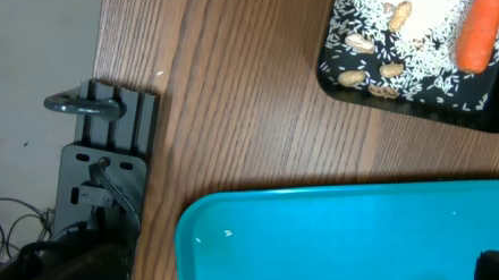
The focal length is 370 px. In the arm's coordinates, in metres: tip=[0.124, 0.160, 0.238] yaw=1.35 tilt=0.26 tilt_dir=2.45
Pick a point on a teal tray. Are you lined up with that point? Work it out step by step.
Teal tray: at (307, 262)
Spot straight below the gripper: (267, 110)
Error right in the image ≈ 0.039 m
Error up in the image ≈ -0.156 m
Image right, in the arm's axes = (cos(yaw), sin(yaw)) = (cos(1.35), sin(1.35)) = (0.219, 0.976)
Image up, in the arm's axes = (-sin(yaw), cos(yaw)) = (-0.976, 0.219)
Move = error right · image right + error up · image up = 0.039 · (0.219, 0.976) + (-0.156) · (-0.976, 0.219) = (0.161, 0.004) m
Goal = tip + move = (0.124, 0.160) + (0.161, 0.004) = (0.285, 0.164) m
Distance to move = √(0.161² + 0.004²) = 0.161 m
Lined up (within 0.02 m)? 0.161 ≥ 0.02, so no
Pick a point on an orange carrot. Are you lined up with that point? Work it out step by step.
Orange carrot: at (476, 39)
Spot straight below the gripper: (267, 110)
Error right in the image ≈ 0.176 m
Error up in the image ≈ 0.065 m
Image right, in the arm's axes = (cos(yaw), sin(yaw)) = (cos(1.35), sin(1.35)) = (0.219, 0.976)
Image up, in the arm's axes = (-sin(yaw), cos(yaw)) = (-0.976, 0.219)
Move = error right · image right + error up · image up = 0.176 · (0.219, 0.976) + 0.065 · (-0.976, 0.219) = (-0.025, 0.186) m
Goal = tip + move = (0.124, 0.160) + (-0.025, 0.186) = (0.099, 0.346) m
Distance to move = √((-0.025)² + 0.186²) = 0.188 m
Lined up (within 0.02 m)? 0.188 ≥ 0.02, so no
